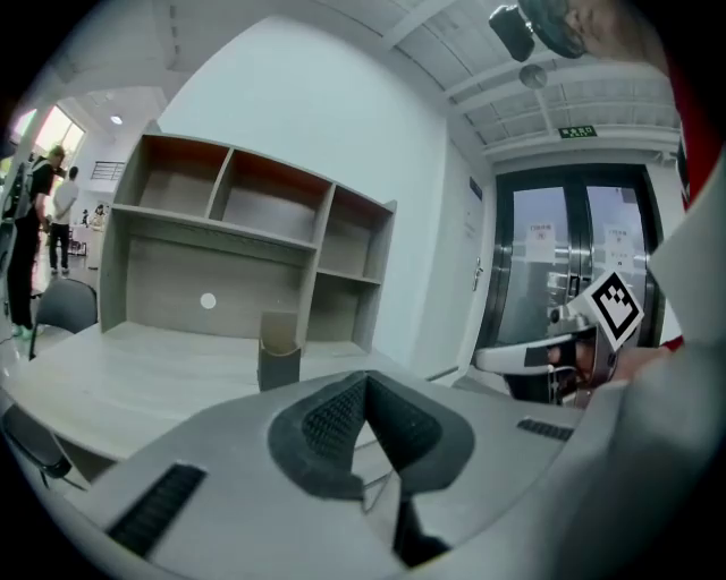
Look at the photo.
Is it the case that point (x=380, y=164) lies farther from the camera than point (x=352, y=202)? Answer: yes
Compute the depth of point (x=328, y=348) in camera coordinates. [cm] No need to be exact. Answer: 60
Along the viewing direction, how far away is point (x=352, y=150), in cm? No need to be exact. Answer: 60
